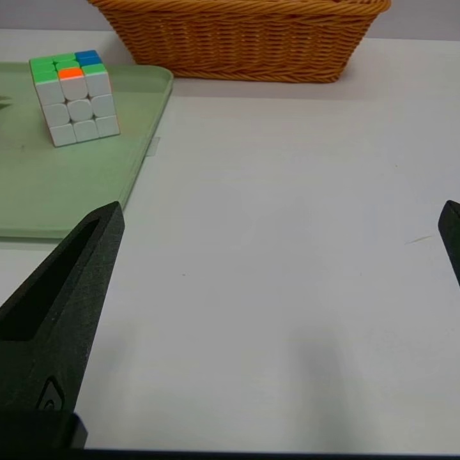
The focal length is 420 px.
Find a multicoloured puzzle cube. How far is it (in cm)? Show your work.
Location: (71, 78)
Edge pixels: (66, 53), (83, 140)
Span in pixels = √((83 - 66)² + (140 - 53)²) = 89 px
True span ≈ 6.9 cm
Depth = focal length · true span / span in pixels = 420 · 6.9 / 89 = 32.6 cm
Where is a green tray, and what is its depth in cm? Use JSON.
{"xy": [20, 187], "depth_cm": 29.9}
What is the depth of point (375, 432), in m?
0.18
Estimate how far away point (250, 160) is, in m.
0.33
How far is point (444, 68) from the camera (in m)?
0.48
